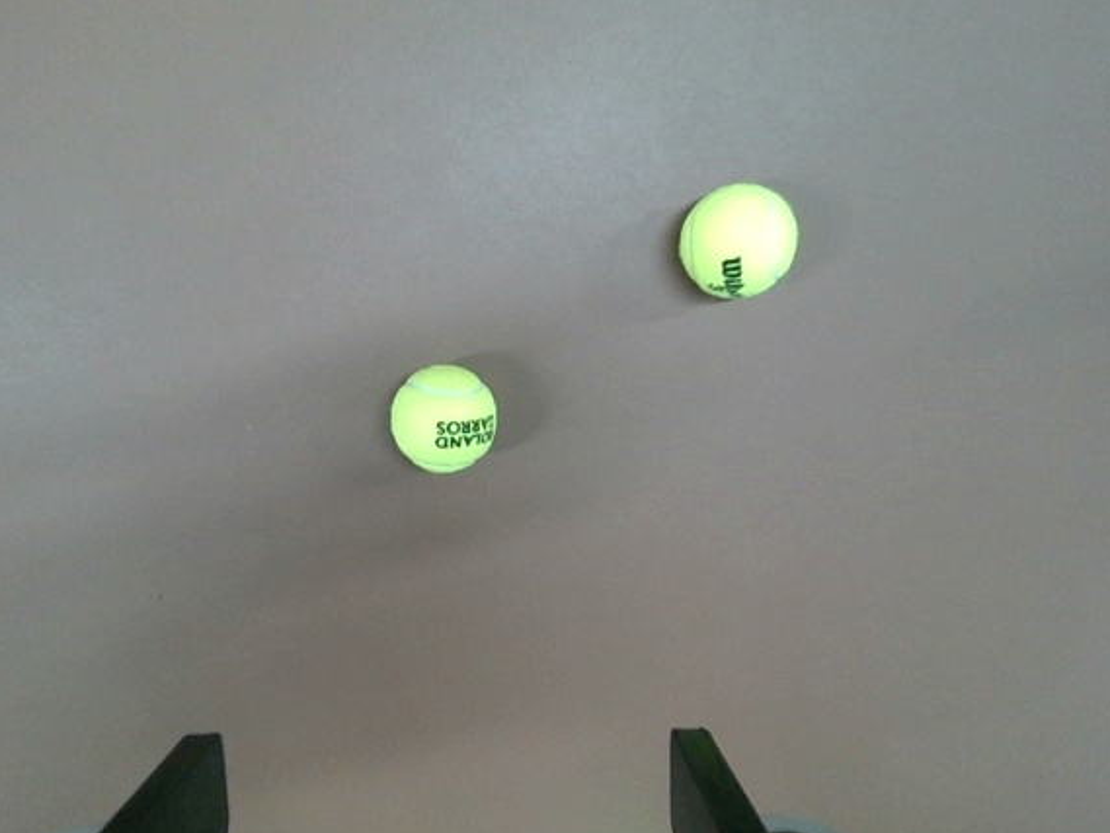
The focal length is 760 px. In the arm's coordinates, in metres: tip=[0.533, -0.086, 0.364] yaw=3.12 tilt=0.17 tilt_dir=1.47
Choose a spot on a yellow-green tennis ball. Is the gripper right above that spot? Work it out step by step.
Yellow-green tennis ball: pixel (738, 237)
Going straight down, the gripper lands at: (481, 421)
Gap right in the image ≈ 0.149 m
Gap up in the image ≈ 0.109 m
Image right, in the arm's axes = (cos(yaw), sin(yaw)) = (cos(3.12), sin(3.12)) = (-1.000, 0.022)
Image up, in the arm's axes = (-sin(yaw), cos(yaw)) = (-0.022, -1.000)
Move = gap right * image right + gap up * image up = 0.149 * (-1.000, 0.022) + 0.109 * (-0.022, -1.000) = (-0.151, -0.106) m
Target = tip + move = (0.533, -0.086) + (-0.151, -0.106) = (0.382, -0.192) m
Length of the move = sqrt((-0.151)^2 + (-0.106)^2) = 0.184 m
Lined up (within 0.02 m)? 0.184 >= 0.02, so no
